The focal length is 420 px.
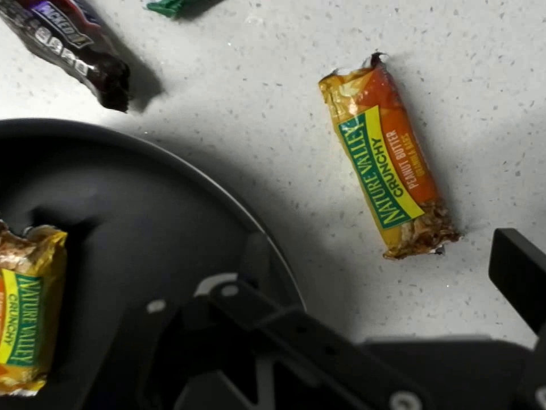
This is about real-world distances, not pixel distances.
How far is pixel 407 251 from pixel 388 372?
0.174 metres

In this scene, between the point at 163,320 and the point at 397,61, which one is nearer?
the point at 163,320

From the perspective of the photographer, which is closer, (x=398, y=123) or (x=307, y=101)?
(x=398, y=123)

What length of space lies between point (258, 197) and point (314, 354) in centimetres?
18.7

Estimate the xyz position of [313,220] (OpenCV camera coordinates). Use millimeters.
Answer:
(26, 10, 264)

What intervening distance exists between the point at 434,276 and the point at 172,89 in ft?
0.662

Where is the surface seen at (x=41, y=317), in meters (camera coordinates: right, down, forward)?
(-0.146, 0.071, 0.274)

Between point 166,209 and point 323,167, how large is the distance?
104 millimetres

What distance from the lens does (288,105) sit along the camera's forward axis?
250 mm

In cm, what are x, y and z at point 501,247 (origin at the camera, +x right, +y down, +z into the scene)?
(8.2, 1.5, 14.4)

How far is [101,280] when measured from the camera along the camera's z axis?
0.289m

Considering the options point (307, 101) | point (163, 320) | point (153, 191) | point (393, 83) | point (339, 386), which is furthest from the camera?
point (153, 191)

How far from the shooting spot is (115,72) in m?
0.231

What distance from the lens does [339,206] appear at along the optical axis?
0.260m

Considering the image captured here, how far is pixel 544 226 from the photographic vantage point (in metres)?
0.246

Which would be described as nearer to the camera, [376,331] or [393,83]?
[393,83]

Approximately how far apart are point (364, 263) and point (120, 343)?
19.5cm

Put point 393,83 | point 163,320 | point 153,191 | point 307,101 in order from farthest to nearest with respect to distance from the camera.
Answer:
point 153,191, point 307,101, point 393,83, point 163,320

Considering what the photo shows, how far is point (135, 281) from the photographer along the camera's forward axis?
0.286 metres

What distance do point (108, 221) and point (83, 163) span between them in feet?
0.129

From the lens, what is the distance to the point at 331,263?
0.268 m

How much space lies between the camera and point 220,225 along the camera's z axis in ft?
0.879

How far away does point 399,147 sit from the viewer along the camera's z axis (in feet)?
0.728
